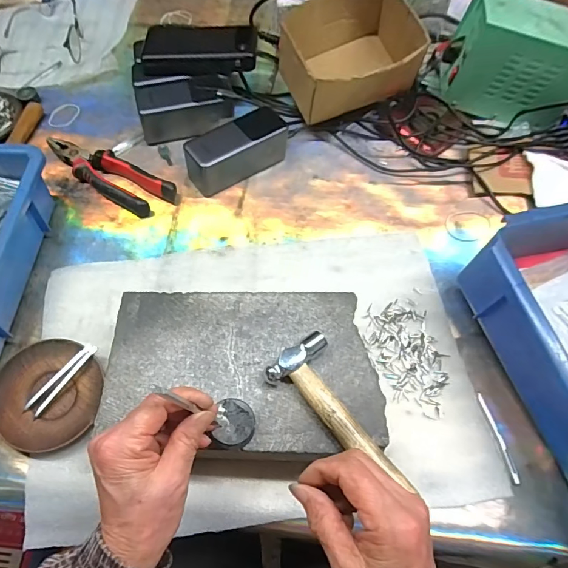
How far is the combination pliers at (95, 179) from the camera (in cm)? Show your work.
Opposite edges: (47, 138), (176, 205)
Actual size across the line of sight ≈ 19.5 cm
Size in the image = sqrt((176 - 47)^2 + (205 - 138)^2) = 145 px
Focal length ≈ 410 px
Distance from the camera = focal length * actual size / size in the image = 410 * 19.5 / 145 = 55.1 cm
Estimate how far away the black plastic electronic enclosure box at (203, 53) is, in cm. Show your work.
Opposite edges: (135, 49), (256, 49)
Actual size across the line of sight ≈ 16.8 cm
Size in the image = 256 - 135 = 121 px
Distance from the camera = focal length * actual size / size in the image = 410 * 16.8 / 121 = 56.9 cm
